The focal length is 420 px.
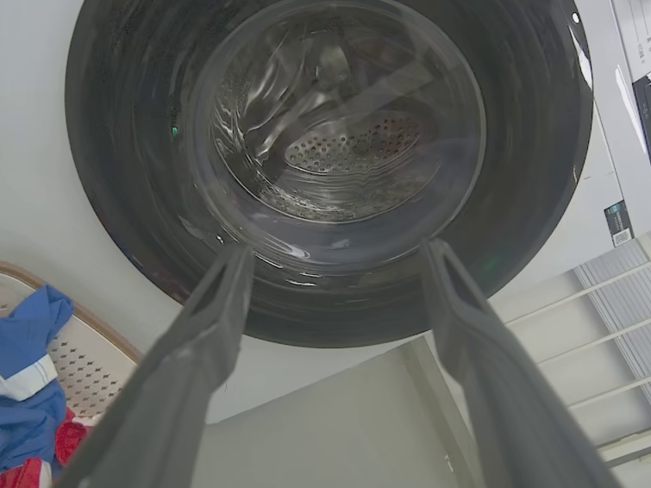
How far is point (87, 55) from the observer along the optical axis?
0.358 meters

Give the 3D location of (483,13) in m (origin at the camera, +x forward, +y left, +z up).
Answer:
(0.340, -0.133, 0.196)

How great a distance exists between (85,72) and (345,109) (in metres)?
0.239

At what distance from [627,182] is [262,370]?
0.541 meters

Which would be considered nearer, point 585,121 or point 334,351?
point 585,121

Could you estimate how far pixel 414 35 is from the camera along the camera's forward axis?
0.379 metres

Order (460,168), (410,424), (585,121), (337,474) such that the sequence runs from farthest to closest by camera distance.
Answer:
(410,424)
(337,474)
(460,168)
(585,121)

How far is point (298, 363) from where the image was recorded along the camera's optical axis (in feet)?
2.080

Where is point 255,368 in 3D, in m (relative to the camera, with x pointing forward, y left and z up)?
(0.642, 0.103, -0.183)

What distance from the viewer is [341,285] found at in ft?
1.700

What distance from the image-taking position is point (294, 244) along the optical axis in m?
0.537

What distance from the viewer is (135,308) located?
56.8 cm

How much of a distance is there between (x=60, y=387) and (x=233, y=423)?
38.9 cm

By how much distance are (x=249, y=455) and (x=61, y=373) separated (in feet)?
1.379

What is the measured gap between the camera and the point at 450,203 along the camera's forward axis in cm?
47.0

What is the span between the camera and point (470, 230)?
1.526ft

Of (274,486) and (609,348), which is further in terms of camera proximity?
(609,348)

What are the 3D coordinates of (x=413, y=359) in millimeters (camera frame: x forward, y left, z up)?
(1928, -396, -520)

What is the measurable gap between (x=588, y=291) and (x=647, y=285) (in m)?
0.244

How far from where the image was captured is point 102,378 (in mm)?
539

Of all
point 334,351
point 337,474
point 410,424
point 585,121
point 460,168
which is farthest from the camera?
point 410,424

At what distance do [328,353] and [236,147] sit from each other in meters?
0.320

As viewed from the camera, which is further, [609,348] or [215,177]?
[609,348]
